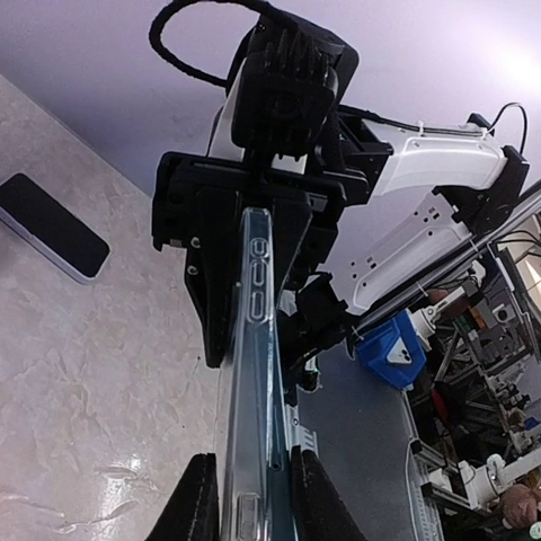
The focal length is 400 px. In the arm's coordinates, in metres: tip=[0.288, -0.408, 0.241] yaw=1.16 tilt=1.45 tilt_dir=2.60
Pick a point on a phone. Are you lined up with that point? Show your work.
Phone: at (20, 203)
Where the gripper would land, going straight down: (250, 468)
Gap right in the picture ≈ -0.125 m
Gap up in the picture ≈ 0.307 m
Picture right, in the arm's axes = (cos(yaw), sin(yaw)) = (cos(1.16), sin(1.16)) = (0.399, 0.917)
Picture up, in the arm's axes = (-sin(yaw), cos(yaw)) = (-0.917, 0.399)
Move = gap right × picture right + gap up × picture up = -0.125 × (0.399, 0.917) + 0.307 × (-0.917, 0.399) = (-0.331, 0.008) m
Target = tip + move = (0.288, -0.408) + (-0.331, 0.008) = (-0.043, -0.400) m
Length of the move = √((-0.331)² + 0.008²) = 0.331 m
Lined up (within 0.02 m)? 0.331 ≥ 0.02, so no
